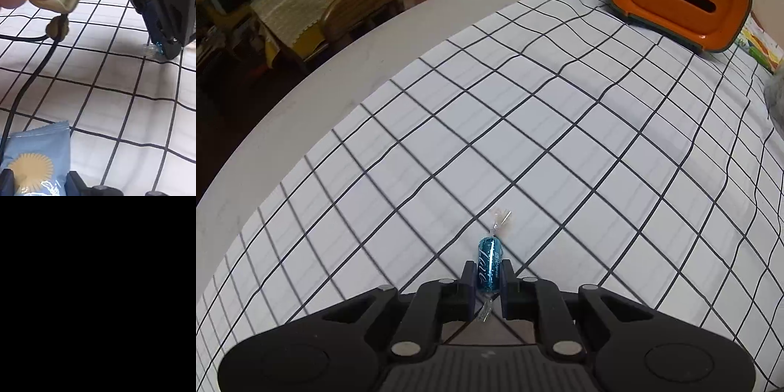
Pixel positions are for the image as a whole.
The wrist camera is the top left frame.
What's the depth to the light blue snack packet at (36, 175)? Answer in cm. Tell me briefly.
The light blue snack packet at (36, 175) sits about 13.8 cm away.

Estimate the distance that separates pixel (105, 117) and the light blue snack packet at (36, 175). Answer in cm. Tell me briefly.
Straight line: 9.0 cm.

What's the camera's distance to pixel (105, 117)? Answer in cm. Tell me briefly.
21.2 cm or so.

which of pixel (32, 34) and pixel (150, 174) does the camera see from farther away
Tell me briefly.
The farther one is pixel (32, 34).

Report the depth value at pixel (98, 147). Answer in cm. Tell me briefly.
Maybe 19.4 cm.

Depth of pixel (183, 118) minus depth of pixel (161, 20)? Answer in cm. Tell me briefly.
That's about 4.2 cm.

